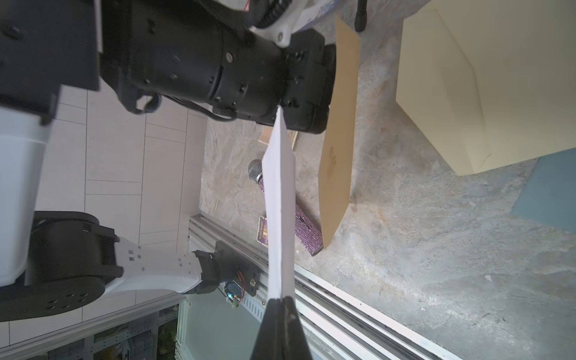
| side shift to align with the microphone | right by 5.3 centimetres |
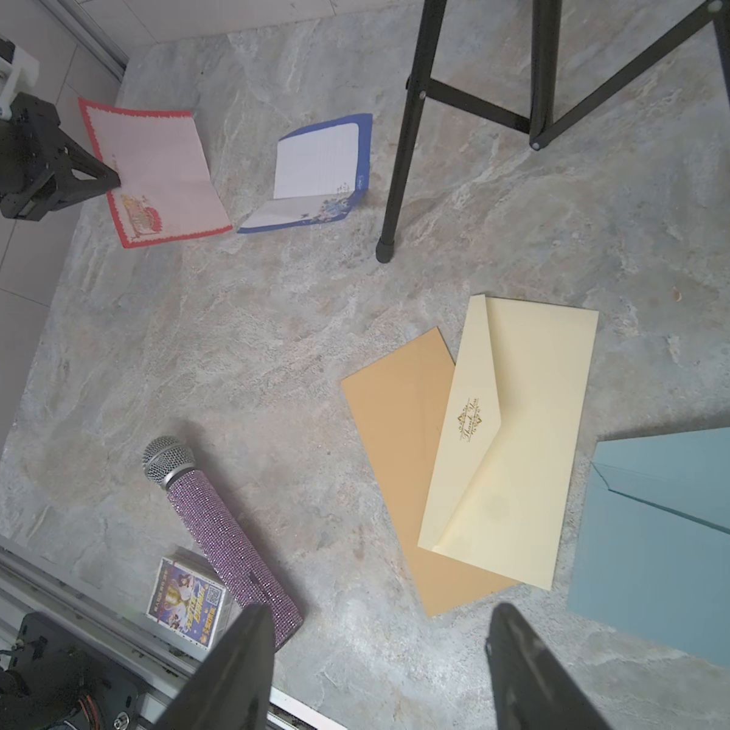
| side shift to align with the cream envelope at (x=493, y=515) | right by 9.9 centimetres |
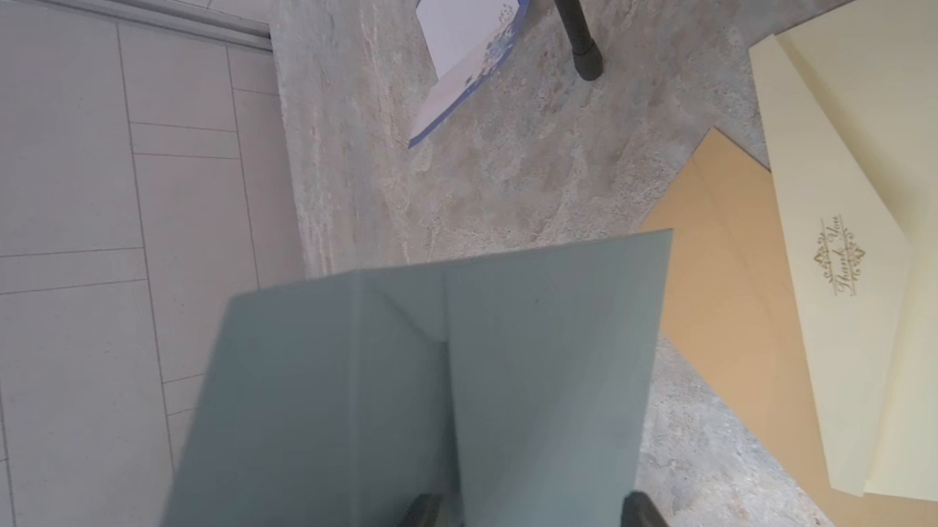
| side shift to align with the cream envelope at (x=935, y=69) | right by 18.1 centimetres |
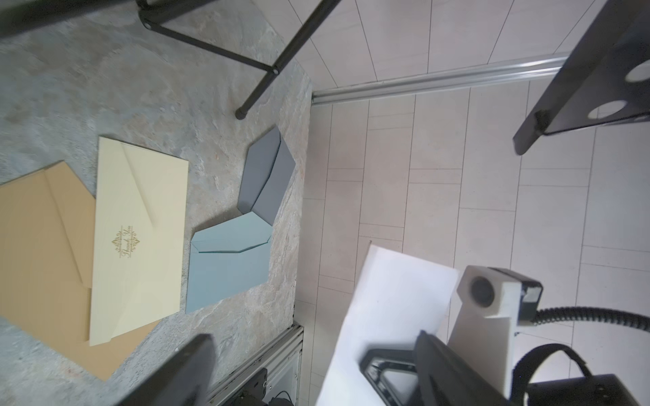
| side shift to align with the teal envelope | left by 16.4 centimetres |
